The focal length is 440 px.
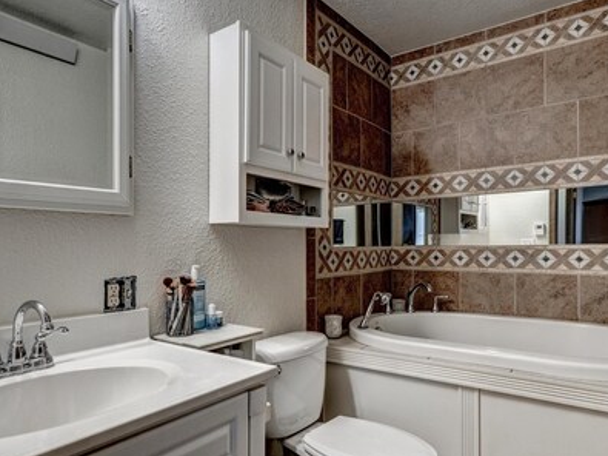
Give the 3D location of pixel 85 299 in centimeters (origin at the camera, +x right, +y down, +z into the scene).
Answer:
(-66, 22, 131)

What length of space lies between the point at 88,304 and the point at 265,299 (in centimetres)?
82

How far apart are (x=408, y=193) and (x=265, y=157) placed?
1.47m

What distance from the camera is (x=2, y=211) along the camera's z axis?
3.76ft

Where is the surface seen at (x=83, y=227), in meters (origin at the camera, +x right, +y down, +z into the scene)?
(-0.67, 0.00, 1.33)

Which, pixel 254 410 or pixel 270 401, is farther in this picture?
pixel 270 401

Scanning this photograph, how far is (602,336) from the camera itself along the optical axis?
7.28 feet

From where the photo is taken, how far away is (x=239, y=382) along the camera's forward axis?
3.38 feet

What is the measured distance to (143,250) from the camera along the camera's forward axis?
1484 millimetres

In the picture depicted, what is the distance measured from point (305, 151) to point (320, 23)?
91 cm

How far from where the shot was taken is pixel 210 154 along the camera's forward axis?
1736 millimetres

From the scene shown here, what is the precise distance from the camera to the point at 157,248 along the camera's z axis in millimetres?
1527

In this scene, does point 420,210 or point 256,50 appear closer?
point 256,50

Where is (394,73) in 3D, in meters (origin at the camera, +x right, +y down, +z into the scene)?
(0.61, -1.05, 3.09)

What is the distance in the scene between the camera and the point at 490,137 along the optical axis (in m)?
2.69

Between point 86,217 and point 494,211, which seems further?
point 494,211

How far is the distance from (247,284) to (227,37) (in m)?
0.98

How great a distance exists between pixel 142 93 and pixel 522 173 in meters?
2.09

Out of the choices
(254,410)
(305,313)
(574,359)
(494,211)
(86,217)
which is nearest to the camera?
(254,410)

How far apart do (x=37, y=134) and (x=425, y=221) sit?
7.43 feet

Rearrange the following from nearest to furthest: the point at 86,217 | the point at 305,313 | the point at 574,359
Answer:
1. the point at 86,217
2. the point at 574,359
3. the point at 305,313

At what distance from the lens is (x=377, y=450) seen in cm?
149

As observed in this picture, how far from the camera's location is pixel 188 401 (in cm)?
90
